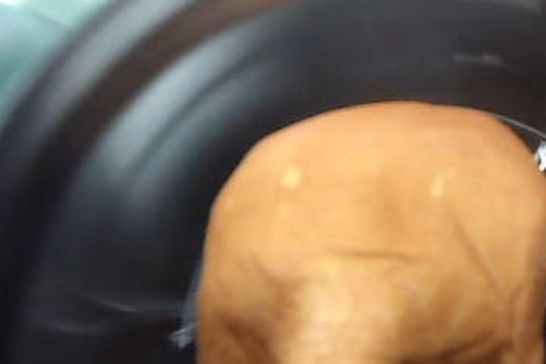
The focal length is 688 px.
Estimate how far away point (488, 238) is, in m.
0.077
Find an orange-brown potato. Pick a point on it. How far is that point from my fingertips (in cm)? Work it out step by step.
Where the fingertips would meet: at (377, 337), depth ≈ 12.3 cm
Orange-brown potato: at (375, 329), depth ≈ 7.3 cm
Forward = object depth - fingertip depth = 7.3 - 12.3 = -5.0 cm
Right of the fingertips ≈ -0.1 cm
Down from the fingertips ≈ -1.3 cm
Straight-line distance = sqrt(forward^2 + right^2 + down^2) = sqrt((-5.0)^2 + (-0.1)^2 + (-1.3)^2) = 5.2 cm
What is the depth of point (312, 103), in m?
0.126
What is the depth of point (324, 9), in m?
0.113
